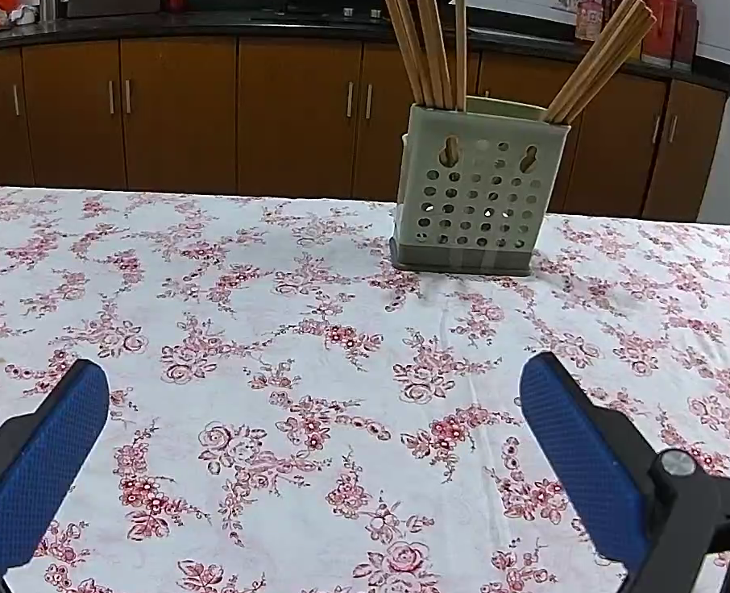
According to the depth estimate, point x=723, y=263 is 51.6 cm from the camera.
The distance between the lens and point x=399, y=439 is 27.5 cm.
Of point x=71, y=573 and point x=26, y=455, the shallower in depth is point x=26, y=455.
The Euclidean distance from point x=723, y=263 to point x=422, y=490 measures 52.2 cm.
